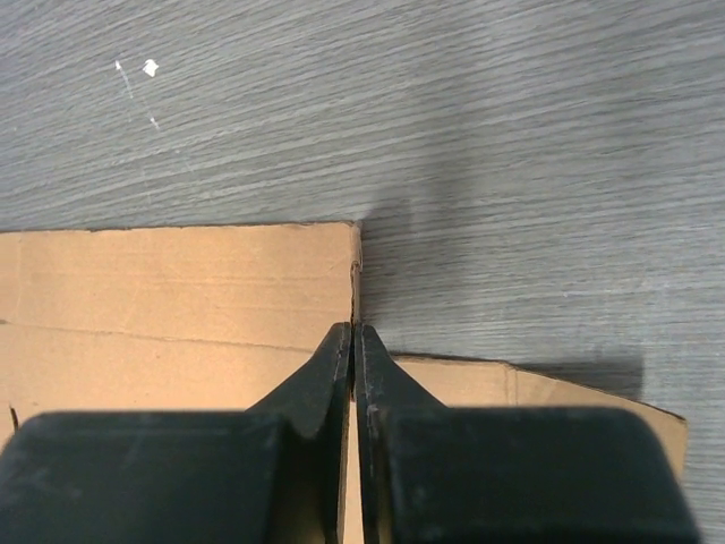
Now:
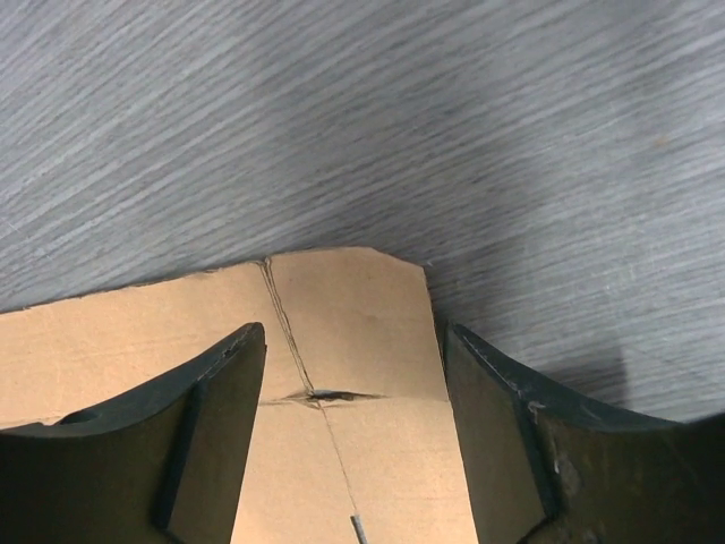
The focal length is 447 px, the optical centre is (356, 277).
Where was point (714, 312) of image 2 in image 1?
out of view
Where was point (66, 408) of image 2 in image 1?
[133, 326]
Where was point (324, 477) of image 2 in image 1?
hidden
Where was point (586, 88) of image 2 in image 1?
out of view
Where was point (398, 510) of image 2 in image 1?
hidden
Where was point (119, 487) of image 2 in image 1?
on the gripper
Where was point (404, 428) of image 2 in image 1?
hidden
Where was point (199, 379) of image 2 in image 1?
on the gripper
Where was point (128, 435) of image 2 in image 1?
on the gripper
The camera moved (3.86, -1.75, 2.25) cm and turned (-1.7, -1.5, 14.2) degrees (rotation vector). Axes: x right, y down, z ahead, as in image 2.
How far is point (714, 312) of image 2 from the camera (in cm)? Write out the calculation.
In image 1: out of view, so can't triangulate
Depth by eye ≈ 12.8 cm
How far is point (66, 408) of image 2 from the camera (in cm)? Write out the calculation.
In image 1: (133, 326)
Lens distortion: small
With the camera's turn undone = (133, 326) rotated by (1.7, 1.5, -14.2) degrees = (165, 363)
Parallax in x = 165 - 66 = 99 px
Pixels from centre = 165 - 356 = -191 px
Depth = (focal length · move right - pixels from centre · move ahead) / parallax = (447 · 3.86 - (-191) · 2.25) / 99 = (1725.42 - (-429.75)) / 99 = 2155.17 / 99 = 21.8 cm
